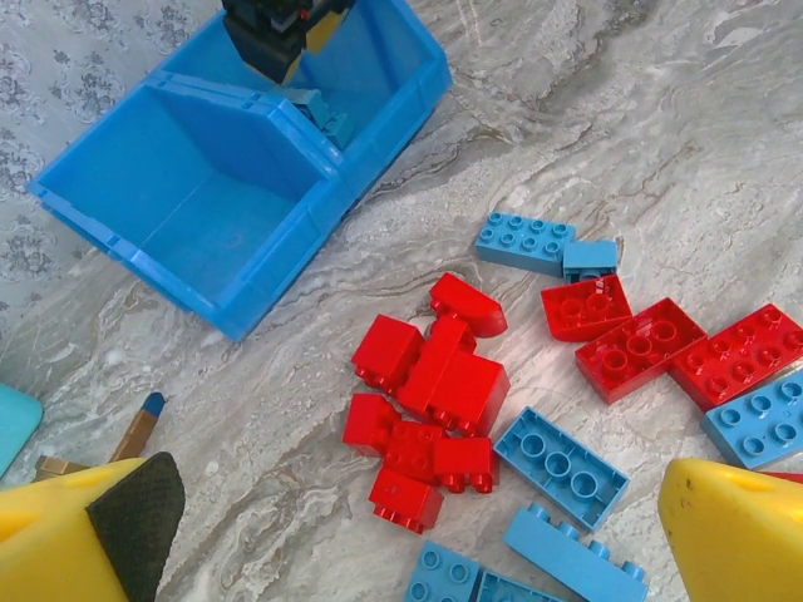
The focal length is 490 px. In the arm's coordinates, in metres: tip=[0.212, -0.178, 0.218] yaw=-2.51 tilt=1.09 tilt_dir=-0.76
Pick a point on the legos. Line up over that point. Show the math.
Legos: pixel (432, 389)
Going straight down, the gripper lands at: (543, 586)
Offset right in the image ≈ -0.046 m
Offset up in the image ≈ 0.102 m
Image right, in the arm's axes = (cos(yaw), sin(yaw)) = (cos(-2.51), sin(-2.51)) = (-0.807, -0.590)
Image up, in the arm's axes = (-sin(yaw), cos(yaw)) = (0.590, -0.807)
Move = offset right × image right + offset up × image up = -0.046 × (-0.807, -0.590) + 0.102 × (0.590, -0.807) = (0.097, -0.055) m
Goal = tip + move = (0.212, -0.178) + (0.097, -0.055) = (0.309, -0.233) m
Length of the move = √(0.097² + (-0.055)²) = 0.112 m
Lined up before the move (within 0.02 m)? 0.112 ≥ 0.02, so no
